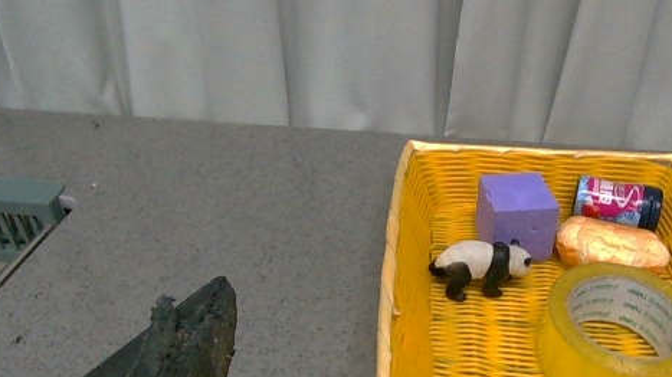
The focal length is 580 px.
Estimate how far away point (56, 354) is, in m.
0.427
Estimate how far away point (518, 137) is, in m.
0.737
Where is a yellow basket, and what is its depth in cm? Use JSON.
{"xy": [451, 356], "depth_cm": 43.2}
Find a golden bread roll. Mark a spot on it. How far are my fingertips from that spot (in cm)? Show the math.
Where the fingertips would meet: at (474, 297), depth ≈ 10.2 cm
Golden bread roll: at (584, 241), depth ≈ 49.0 cm
Ahead = object depth − fingertip depth = 49.0 − 10.2 = 38.8 cm
Right of the fingertips ≈ 13.4 cm
Down from the fingertips ≈ 2.2 cm
Straight-line distance = √(ahead² + right² + down²) = √(38.8² + 13.4² + 2.2²) = 41.1 cm
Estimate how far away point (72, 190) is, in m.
0.604
